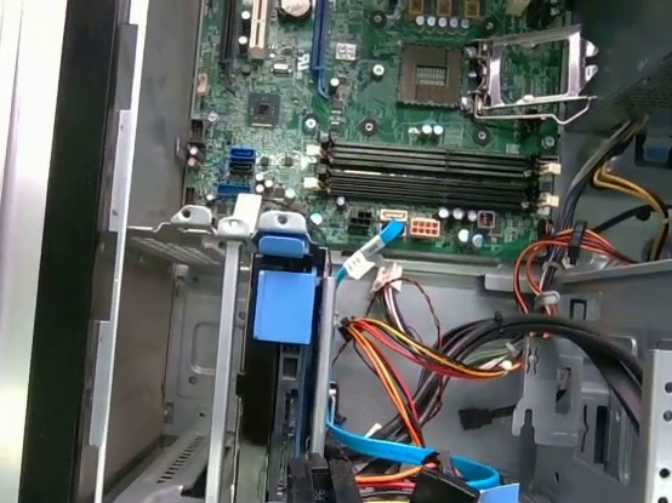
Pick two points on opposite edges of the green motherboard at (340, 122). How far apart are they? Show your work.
Real size ≈ 24.2 cm
Edges: (193, 116), (556, 131)
Size in the image = √((556 − 193)² + (131 − 116)²) = 363 px
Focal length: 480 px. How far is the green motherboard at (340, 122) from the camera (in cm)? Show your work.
Distance from the camera = focal length × real size ÷ size in the image = 480 × 24.2 ÷ 363 = 32.0 cm
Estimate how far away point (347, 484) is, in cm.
13.3
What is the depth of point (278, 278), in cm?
17.8
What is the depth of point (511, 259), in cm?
31.8
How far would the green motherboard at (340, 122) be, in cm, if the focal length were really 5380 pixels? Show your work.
Distance from the camera = focal length × real size ÷ size in the image = 5380 × 24.2 ÷ 363 = 358.7 cm
